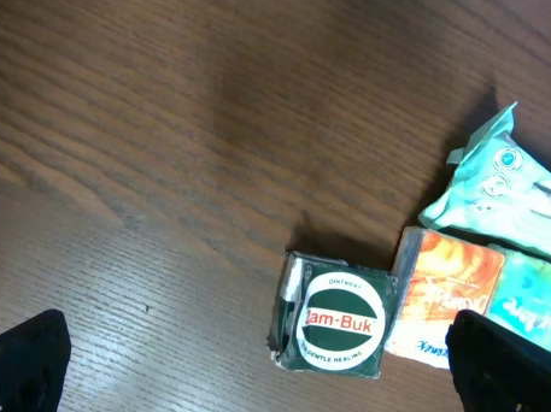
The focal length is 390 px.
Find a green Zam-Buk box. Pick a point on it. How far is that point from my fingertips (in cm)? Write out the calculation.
Where the fingertips would meet: at (250, 334), depth ≈ 9.5 cm
Green Zam-Buk box: at (336, 301), depth ≈ 21.4 cm
Ahead = object depth − fingertip depth = 21.4 − 9.5 = 11.9 cm
Right of the fingertips ≈ 4.6 cm
Down from the fingertips ≈ 2.4 cm
Total distance = √(ahead² + right² + down²) = √(11.9² + 4.6² + 2.4²) = 13.0 cm
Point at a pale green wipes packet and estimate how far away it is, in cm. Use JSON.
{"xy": [508, 201], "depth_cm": 21.2}
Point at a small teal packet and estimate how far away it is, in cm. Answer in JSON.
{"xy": [537, 286], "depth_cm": 21.9}
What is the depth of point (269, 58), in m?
0.235
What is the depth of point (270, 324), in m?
0.242
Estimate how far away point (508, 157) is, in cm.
21.0
